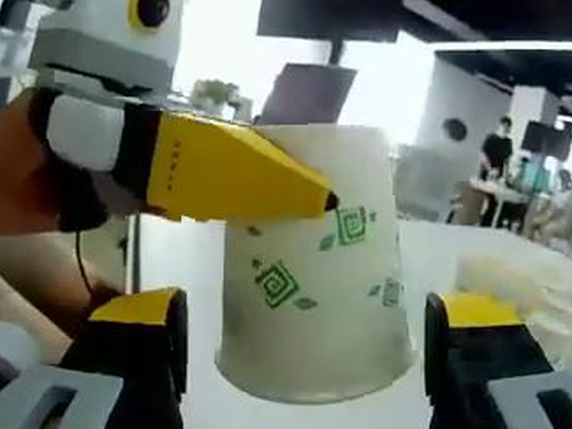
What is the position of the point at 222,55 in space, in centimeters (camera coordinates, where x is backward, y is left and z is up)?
(-473.1, 89.4, 215.8)

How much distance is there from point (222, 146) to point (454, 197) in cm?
470.8

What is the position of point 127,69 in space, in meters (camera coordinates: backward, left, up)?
(-0.161, 0.079, 0.068)

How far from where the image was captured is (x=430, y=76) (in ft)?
17.866

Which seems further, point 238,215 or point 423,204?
point 423,204

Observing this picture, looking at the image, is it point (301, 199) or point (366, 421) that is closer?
point (301, 199)

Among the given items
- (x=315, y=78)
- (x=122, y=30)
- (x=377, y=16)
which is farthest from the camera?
(x=315, y=78)

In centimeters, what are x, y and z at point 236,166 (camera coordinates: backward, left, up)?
(-9.7, 1.3, 1.3)

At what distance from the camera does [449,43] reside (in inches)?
195.48

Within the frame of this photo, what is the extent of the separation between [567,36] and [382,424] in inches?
204.89

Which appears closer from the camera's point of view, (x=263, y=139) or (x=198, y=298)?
(x=263, y=139)

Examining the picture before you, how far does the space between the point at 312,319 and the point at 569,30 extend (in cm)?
512.9

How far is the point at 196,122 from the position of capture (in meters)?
0.099

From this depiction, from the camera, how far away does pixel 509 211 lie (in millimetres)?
4050

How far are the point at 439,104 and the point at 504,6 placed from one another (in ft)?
7.438

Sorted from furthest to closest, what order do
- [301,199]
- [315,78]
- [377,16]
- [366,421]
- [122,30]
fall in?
[315,78] > [377,16] > [366,421] > [122,30] > [301,199]

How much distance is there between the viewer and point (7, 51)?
6.112 feet

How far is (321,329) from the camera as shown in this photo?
10.7 centimetres

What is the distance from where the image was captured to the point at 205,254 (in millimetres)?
491

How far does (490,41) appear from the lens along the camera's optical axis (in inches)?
167.09

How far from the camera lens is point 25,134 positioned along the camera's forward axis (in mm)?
142

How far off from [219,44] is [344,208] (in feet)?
17.110

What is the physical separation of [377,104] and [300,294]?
5.796 metres
